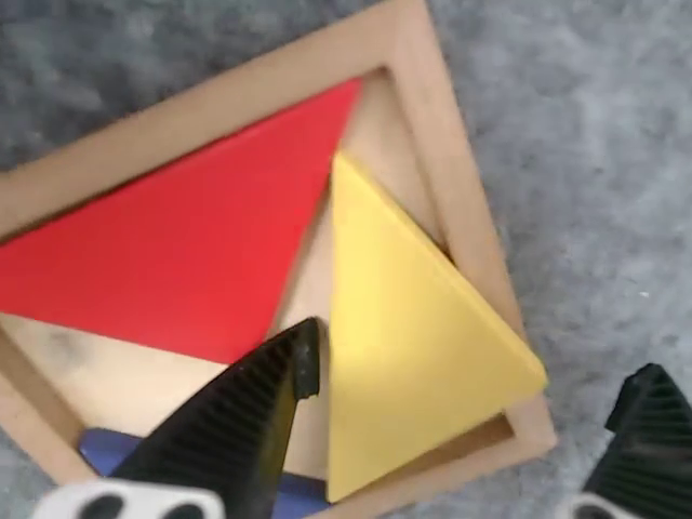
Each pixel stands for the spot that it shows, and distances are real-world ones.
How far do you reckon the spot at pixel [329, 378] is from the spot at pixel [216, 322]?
3.4 cm
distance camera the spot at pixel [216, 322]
10.7 cm
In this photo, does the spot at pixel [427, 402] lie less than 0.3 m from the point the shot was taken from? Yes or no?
yes
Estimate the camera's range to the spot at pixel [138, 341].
10.7 cm
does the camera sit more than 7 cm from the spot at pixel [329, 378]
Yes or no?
yes
